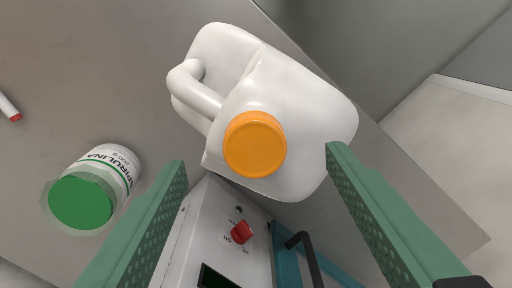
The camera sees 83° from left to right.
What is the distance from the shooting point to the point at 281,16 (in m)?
1.23

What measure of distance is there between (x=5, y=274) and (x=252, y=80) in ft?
2.31

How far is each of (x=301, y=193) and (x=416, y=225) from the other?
19.4cm

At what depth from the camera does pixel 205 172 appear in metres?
0.53

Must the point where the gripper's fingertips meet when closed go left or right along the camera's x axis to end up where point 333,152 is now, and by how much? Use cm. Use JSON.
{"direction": "right", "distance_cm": 4.0}

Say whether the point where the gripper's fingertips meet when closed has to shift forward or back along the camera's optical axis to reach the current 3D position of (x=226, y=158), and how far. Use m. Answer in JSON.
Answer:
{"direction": "forward", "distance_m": 0.040}

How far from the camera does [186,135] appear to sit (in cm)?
50.4

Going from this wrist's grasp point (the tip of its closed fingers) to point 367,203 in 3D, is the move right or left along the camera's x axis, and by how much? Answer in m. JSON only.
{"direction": "right", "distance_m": 0.041}

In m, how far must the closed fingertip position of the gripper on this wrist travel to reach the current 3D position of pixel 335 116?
0.12

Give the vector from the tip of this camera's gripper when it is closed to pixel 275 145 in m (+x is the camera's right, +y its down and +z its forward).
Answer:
(0.014, -0.010, 0.037)

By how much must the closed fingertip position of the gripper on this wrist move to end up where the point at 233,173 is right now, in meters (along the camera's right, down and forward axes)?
(-0.021, 0.016, 0.103)

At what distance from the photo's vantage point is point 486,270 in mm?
665

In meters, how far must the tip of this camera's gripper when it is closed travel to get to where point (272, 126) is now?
0.04

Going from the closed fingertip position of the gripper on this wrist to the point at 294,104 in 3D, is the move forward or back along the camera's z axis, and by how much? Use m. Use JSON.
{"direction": "forward", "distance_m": 0.068}

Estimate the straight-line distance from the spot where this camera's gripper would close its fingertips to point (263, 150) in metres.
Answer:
0.04

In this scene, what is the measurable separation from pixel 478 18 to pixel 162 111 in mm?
1430

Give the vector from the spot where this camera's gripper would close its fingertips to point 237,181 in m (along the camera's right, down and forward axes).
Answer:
(-0.018, 0.025, 0.112)

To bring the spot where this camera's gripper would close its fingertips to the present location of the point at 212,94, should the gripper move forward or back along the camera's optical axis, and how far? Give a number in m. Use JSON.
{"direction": "forward", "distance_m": 0.070}

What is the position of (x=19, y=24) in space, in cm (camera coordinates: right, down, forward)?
(-35.4, -17.9, 43.4)

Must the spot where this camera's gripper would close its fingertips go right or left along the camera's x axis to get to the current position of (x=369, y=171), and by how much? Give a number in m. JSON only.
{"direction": "right", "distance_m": 0.049}
